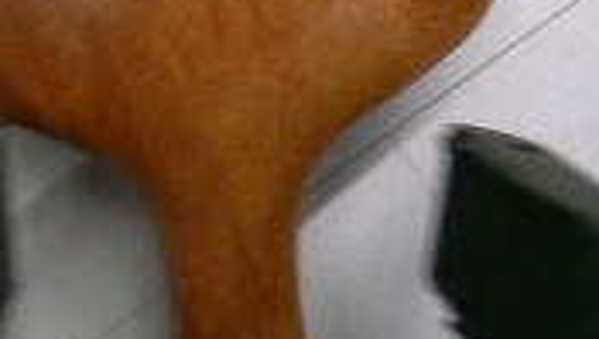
Give me the difference in range between the spot at pixel (121, 261) and the spot at pixel (559, 217), the first being farther. Tell me briefly.

Approximately 3.5 cm.

The spot at pixel (388, 114) or the spot at pixel (573, 200): which one is nearer the camera? Tell me briefly.

The spot at pixel (573, 200), it seems.

What distance separates the spot at pixel (131, 118) from the camera? Answer in a sentence.

It's about 8.8 cm away.

How far off is the spot at pixel (66, 18) from whoever took this picture? Tell me briefly.

Roughly 8.6 cm.

Please tell me the depth of the spot at pixel (148, 128) as seen from the camera. Tell me briefly.

8.8 cm from the camera.

Estimate, in the real 3D scene, the distance from the spot at pixel (121, 261) to the spot at pixel (148, 128). Tell me briefly.

About 3.4 cm.

